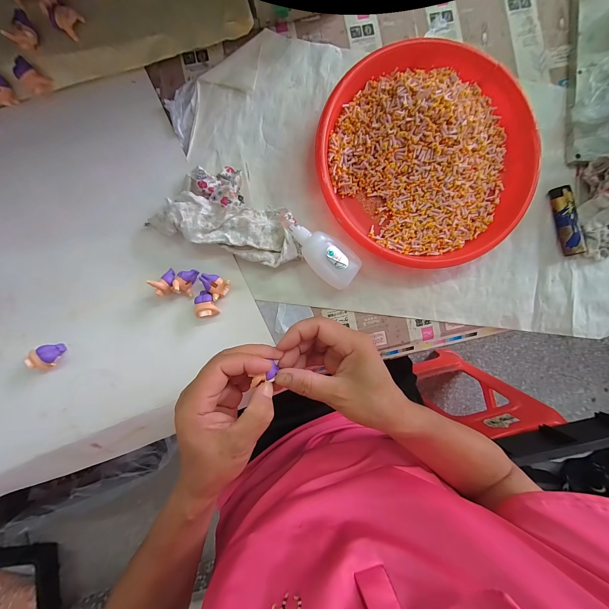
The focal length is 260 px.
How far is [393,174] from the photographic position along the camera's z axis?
284 millimetres

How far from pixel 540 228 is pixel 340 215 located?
24.5cm

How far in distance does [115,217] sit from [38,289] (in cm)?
11.5

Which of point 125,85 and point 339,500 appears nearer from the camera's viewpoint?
point 339,500

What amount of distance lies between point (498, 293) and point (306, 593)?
0.34m

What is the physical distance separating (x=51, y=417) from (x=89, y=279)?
15.2cm

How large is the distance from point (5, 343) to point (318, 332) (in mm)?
340

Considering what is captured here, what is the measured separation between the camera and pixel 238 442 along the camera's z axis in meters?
0.20

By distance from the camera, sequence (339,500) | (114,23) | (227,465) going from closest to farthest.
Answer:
(227,465), (339,500), (114,23)

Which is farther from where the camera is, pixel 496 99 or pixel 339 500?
pixel 496 99

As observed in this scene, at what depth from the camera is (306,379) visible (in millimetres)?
224

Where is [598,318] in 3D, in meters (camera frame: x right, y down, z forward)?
(0.344, 0.016, 0.303)

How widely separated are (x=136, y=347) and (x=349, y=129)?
1.108 feet

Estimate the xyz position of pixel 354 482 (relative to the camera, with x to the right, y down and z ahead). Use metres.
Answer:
(0.050, 0.179, 0.260)

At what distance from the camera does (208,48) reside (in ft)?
0.95

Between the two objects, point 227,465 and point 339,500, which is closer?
point 227,465

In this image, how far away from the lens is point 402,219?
29.3cm

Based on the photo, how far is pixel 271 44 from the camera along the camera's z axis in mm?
287

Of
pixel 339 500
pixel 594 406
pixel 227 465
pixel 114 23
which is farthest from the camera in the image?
pixel 594 406

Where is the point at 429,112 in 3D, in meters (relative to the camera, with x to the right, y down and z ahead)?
(0.126, -0.194, 0.261)

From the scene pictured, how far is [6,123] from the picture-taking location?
0.28 meters

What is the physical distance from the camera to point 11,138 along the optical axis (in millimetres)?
276

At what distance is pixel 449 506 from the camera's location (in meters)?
0.23
